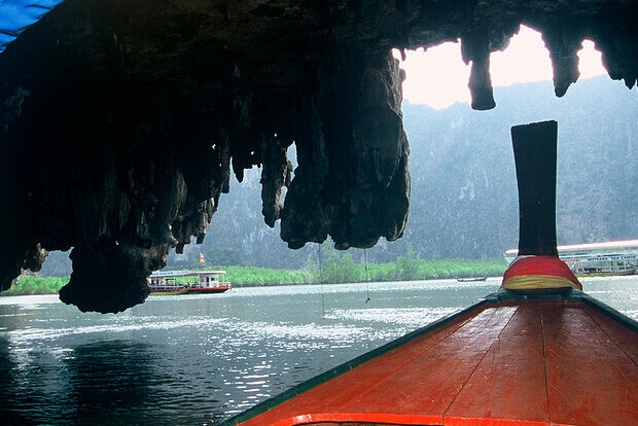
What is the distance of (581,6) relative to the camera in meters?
7.19

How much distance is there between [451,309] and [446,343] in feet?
69.3

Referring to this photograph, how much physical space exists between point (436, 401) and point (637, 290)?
3528 cm

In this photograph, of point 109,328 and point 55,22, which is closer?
point 55,22

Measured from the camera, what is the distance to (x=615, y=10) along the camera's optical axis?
7314 mm

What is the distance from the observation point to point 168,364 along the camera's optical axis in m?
13.3

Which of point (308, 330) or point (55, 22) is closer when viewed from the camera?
point (55, 22)

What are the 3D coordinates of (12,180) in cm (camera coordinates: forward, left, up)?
(967, 632, 67)

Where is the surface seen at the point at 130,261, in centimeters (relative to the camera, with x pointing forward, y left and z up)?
(1220, 479, -124)

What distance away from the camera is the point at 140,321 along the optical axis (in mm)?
26367

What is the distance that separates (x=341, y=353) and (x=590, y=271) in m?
45.9

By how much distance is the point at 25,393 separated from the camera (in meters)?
10.2

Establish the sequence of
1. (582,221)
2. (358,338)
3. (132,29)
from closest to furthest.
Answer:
1. (132,29)
2. (358,338)
3. (582,221)

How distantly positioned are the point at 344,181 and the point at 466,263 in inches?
2673

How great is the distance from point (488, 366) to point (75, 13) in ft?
20.3

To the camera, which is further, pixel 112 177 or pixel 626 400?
pixel 112 177

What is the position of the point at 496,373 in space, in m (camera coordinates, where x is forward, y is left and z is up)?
(3.60, -1.16, -1.08)

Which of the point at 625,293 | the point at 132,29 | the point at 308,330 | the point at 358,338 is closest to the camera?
the point at 132,29

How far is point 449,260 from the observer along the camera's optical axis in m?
77.4

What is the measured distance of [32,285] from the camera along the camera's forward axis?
5826 centimetres

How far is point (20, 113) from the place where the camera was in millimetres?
8076

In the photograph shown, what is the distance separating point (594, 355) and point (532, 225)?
5.34 m

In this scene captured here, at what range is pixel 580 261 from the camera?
53.5 m
